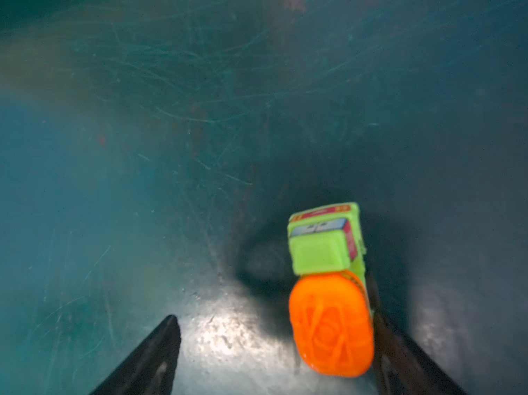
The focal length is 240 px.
Input: Pulled directly away from the camera, would the bright glare at (222, 336) lead the way ahead of the truck at (325, 253)?
Output: Yes.
Input: If the aim is to nudge the bright glare at (222, 336) so it ends up nearer the truck at (325, 253), should the gripper contact the bright glare at (222, 336) on its right or left side from the camera's perspective?
Output: Left.
Input: In a horizontally flipped copy of this photo, which side of the truck at (325, 253) would the bright glare at (222, 336) be on: left or right?
Output: Right.
Input: Scanning the photo from top to bottom, do you reach the bright glare at (222, 336) before the truck at (325, 253)?
Output: No.
